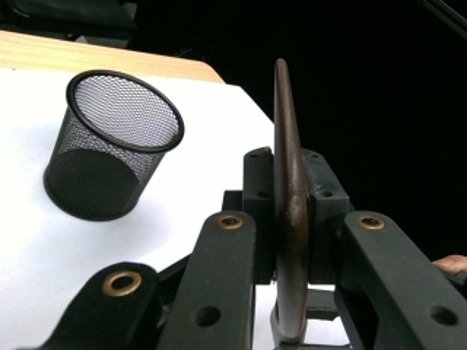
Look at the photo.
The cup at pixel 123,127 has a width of 0.07 meters.
